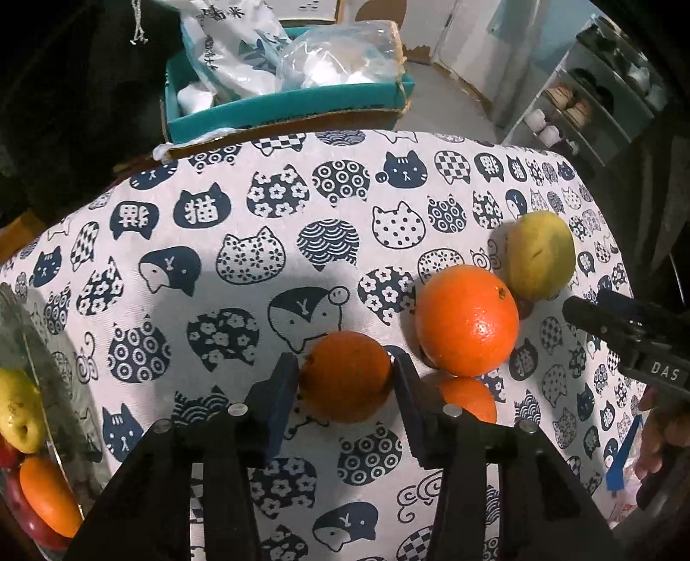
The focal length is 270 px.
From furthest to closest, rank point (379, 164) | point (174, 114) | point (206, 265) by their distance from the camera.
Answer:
point (174, 114)
point (379, 164)
point (206, 265)

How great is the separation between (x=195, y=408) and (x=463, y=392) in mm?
139

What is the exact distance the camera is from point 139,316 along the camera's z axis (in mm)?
109

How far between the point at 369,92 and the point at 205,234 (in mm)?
298

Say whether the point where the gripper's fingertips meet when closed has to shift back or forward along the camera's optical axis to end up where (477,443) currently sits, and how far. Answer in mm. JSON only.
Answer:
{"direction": "back", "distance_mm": 74}

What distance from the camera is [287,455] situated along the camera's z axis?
11.7 cm

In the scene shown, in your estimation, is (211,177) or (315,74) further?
(315,74)

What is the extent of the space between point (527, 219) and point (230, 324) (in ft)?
0.722

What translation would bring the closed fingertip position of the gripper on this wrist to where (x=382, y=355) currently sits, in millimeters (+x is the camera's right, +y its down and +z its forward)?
(18, -6, -16)

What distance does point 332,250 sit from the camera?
0.166 m

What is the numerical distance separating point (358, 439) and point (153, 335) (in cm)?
12.4

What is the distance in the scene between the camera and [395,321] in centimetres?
16.1

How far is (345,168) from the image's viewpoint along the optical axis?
17.6 centimetres

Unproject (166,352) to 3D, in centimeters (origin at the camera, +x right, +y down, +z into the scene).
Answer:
(-9.0, 3.1, 11.1)

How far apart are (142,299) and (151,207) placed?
0.223ft

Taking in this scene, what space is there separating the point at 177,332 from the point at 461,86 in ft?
5.883

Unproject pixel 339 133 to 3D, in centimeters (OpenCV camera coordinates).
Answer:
(-0.3, -12.2, 18.1)

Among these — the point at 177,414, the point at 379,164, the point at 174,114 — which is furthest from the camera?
the point at 174,114

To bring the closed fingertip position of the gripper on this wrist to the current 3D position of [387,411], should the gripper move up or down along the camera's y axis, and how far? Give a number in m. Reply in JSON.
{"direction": "down", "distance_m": 0.035}

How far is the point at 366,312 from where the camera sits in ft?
0.518

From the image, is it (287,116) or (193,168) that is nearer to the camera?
(193,168)

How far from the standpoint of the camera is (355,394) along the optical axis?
0.103 meters

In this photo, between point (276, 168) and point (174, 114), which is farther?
point (174, 114)

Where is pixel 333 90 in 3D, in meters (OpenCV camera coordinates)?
(-0.012, -0.249, 0.261)

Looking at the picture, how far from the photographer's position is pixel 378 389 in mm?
107

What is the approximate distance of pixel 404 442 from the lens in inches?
5.42

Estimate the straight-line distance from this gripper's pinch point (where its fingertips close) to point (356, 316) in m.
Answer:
0.033
